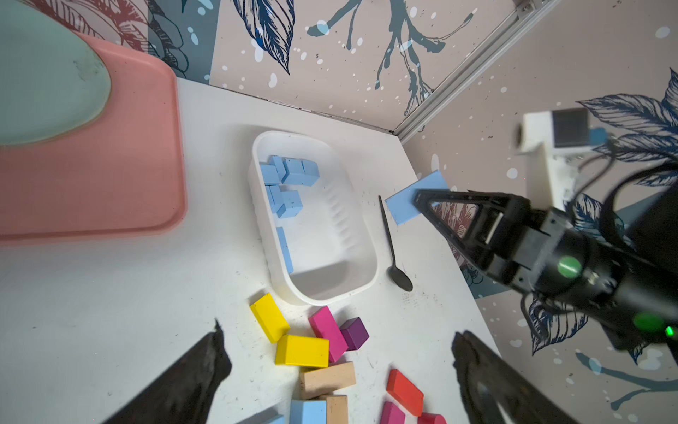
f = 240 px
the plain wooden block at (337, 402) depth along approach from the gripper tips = 87 mm
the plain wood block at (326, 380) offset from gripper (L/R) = 14 mm to the left
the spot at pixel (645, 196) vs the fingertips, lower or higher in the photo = higher
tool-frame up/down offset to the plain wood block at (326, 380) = 220 mm down
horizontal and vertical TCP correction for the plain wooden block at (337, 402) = 0 mm to the right / 223 mm down
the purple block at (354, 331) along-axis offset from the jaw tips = 157 mm
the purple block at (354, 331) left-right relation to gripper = right
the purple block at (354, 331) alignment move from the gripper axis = 23 mm to the right / 203 mm down
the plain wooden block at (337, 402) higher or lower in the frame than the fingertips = lower
